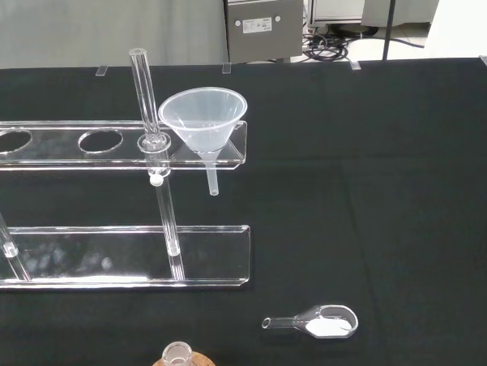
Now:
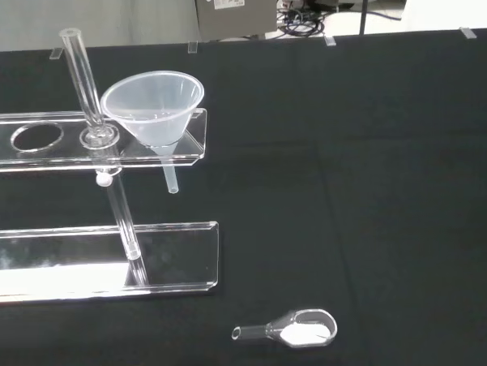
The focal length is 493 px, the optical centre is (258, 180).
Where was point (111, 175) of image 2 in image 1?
[162, 176]
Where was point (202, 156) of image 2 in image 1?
[243, 161]
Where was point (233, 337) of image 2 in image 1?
[263, 326]
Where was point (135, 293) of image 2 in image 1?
[174, 285]
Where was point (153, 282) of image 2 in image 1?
[190, 276]
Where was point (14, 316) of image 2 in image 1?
[68, 301]
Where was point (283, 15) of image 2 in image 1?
[308, 41]
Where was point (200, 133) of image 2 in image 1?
[241, 142]
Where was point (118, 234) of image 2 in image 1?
[160, 233]
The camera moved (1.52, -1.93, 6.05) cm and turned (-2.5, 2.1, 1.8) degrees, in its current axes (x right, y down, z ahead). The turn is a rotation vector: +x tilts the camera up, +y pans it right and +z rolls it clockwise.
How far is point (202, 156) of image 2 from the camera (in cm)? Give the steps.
Same point in image 1: (243, 161)
Lens distortion: small
Corrected for the turn = (243, 161) rotated by (2.5, -2.1, -1.8) degrees = (224, 140)
Shift in x = 224 - 202 = 22 px
Pixels from centre = 224 - 258 = -34 px
Depth = (focal length × move right - pixels from centre × move ahead) / shift = (493 × 1.52 - (-34) × 6.05) / 22 = (749.36 - (-205.7)) / 22 = 955.06 / 22 = 43.4 cm
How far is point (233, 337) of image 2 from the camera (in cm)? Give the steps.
Same point in image 1: (263, 326)
Lens distortion: small
Corrected for the turn = (263, 326) rotated by (2.5, -2.1, -1.8) degrees = (249, 303)
Shift in y = 303 - 337 = -34 px
Pixels from centre = 303 - 180 = 123 px
Depth = (focal length × move down - pixels from centre × move ahead) / shift = (493 × (-1.93) - 123 × 6.05) / (-34) = (-951.49 - 744.15) / (-34) = -1695.64 / (-34) = 49.9 cm
